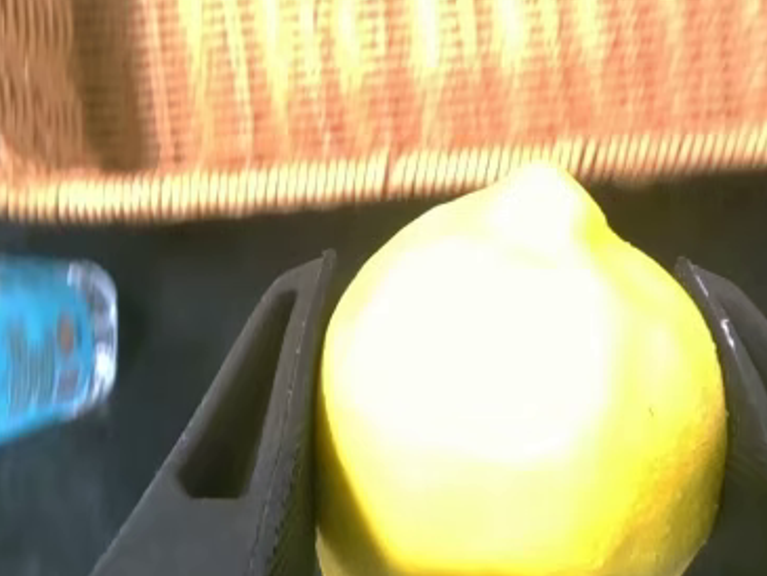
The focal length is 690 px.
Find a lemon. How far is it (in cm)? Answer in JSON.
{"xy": [524, 419], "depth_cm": 8.7}
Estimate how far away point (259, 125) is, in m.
0.26
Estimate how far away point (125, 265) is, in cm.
27.0
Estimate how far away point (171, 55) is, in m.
0.26
